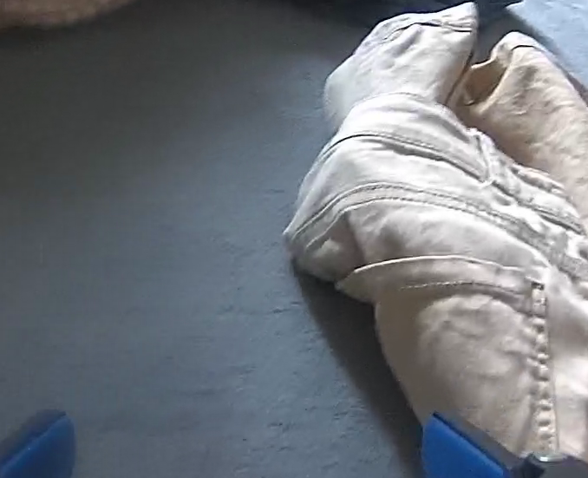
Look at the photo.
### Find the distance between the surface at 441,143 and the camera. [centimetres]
29.6 cm

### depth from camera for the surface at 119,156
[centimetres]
32.6 cm

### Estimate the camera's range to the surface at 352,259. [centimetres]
28.1 cm

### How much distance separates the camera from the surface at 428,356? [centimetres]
24.6 cm

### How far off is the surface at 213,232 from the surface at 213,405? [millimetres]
90 mm

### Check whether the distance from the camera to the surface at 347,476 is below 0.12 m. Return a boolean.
false

